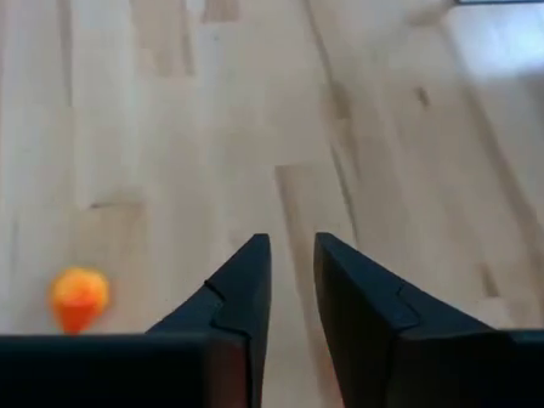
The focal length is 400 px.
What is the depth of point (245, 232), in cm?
25.4
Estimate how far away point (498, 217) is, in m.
0.278
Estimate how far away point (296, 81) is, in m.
0.300
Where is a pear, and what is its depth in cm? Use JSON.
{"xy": [75, 298], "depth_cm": 20.5}
